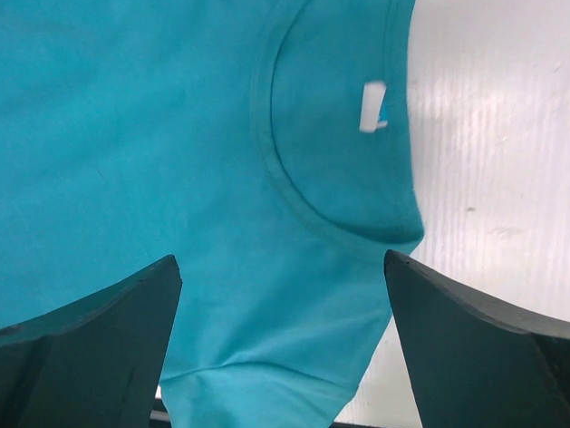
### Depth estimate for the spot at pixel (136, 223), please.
It's roughly 29.0 centimeters from the lens.

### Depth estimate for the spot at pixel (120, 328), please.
It's roughly 9.5 centimeters from the lens.

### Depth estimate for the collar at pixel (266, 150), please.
It's roughly 23.4 centimeters from the lens.

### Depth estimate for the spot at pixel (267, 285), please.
It's roughly 27.0 centimeters from the lens.

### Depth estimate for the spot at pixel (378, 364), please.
It's roughly 26.3 centimeters from the lens.

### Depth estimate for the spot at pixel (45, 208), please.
It's roughly 30.7 centimeters from the lens.

